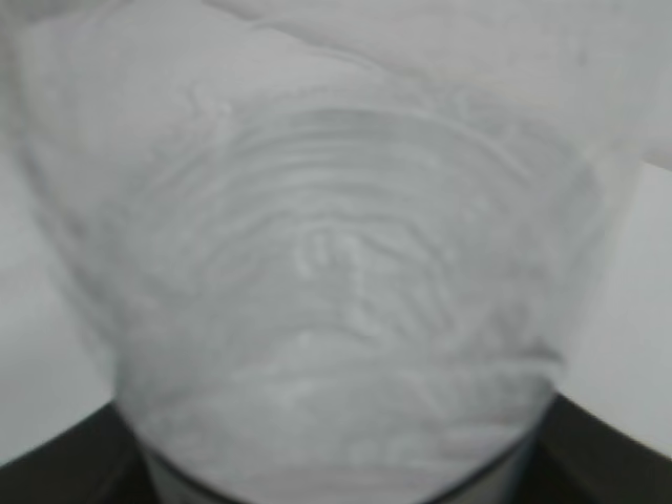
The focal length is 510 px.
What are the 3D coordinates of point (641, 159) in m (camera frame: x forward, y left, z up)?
(0.382, -0.222, 0.055)

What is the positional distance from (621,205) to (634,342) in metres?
0.117

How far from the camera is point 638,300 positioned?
0.953ft

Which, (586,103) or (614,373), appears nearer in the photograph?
(614,373)

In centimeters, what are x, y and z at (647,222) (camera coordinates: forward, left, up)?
(33.9, -20.1, 0.7)

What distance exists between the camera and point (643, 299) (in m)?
0.290

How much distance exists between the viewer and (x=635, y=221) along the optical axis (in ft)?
1.117

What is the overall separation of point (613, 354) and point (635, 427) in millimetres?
40

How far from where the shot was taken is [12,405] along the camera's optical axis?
0.897 feet

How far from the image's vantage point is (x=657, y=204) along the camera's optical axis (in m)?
0.352

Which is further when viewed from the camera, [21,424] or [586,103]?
[586,103]

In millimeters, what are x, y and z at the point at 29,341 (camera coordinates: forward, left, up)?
(307, 182, -64)

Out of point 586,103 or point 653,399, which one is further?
point 586,103

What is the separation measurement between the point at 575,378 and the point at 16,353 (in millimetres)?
307

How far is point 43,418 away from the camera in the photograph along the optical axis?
0.266m

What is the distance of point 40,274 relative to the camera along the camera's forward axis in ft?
1.149

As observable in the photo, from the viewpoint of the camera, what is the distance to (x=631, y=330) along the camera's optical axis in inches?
10.85

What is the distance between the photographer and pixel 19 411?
0.271 metres

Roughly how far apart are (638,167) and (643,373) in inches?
7.16
